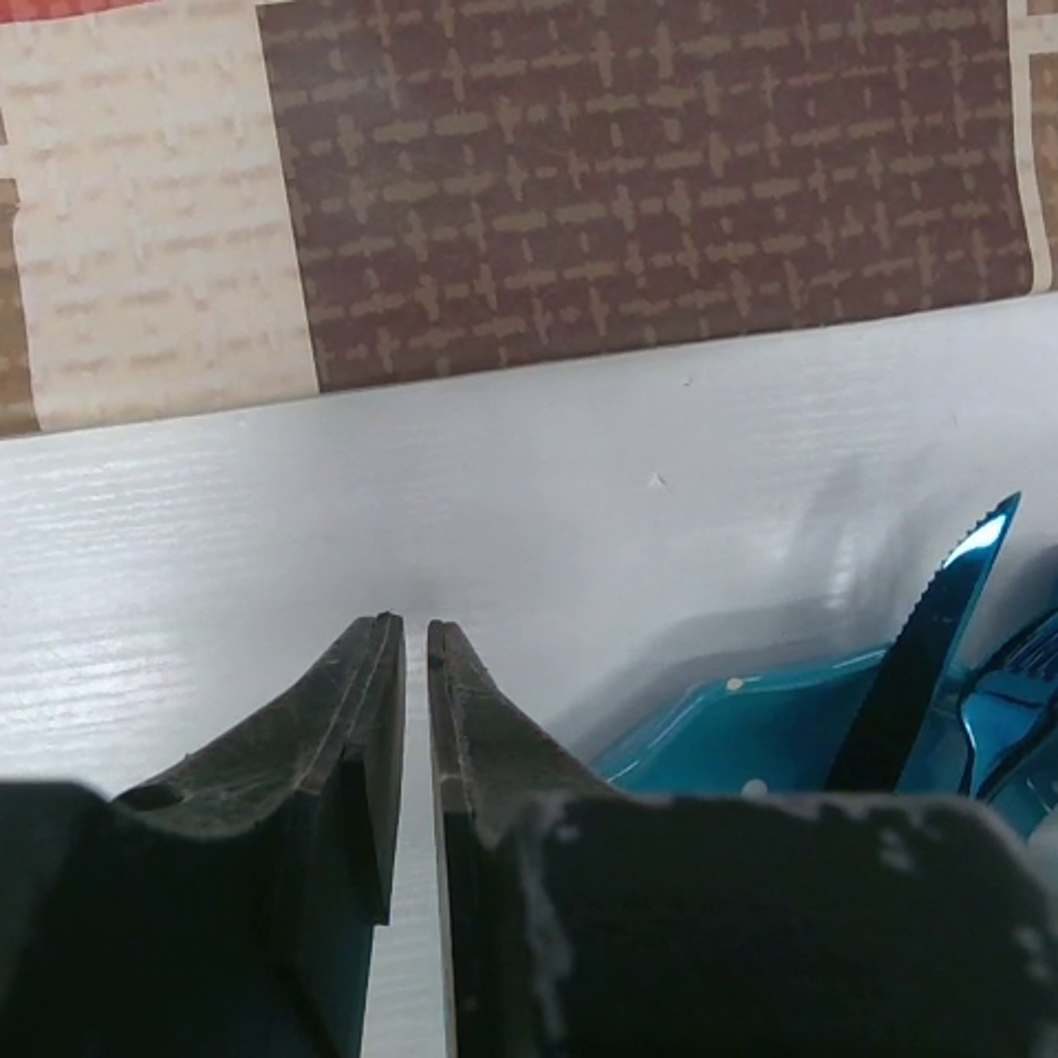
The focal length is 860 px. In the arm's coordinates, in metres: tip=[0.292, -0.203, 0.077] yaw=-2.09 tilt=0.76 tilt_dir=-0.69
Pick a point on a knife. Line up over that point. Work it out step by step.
Knife: at (871, 761)
Going straight down, the gripper lands at: (371, 572)
Error right in the picture ≈ 0.131 m
Error up in the picture ≈ -0.052 m
Picture right, in the arm's axes = (cos(yaw), sin(yaw)) = (cos(-2.09), sin(-2.09)) = (-0.496, -0.868)
Picture up, in the arm's axes = (-sin(yaw), cos(yaw)) = (0.868, -0.496)
Move = error right × picture right + error up × picture up = 0.131 × (-0.496, -0.868) + (-0.052) × (0.868, -0.496) = (-0.110, -0.088) m
Target = tip + move = (0.292, -0.203) + (-0.110, -0.088) = (0.182, -0.291) m
Length of the move = √((-0.110)² + (-0.088)²) = 0.141 m
Lined up before moving (within 0.02 m)? 0.141 ≥ 0.02, so no
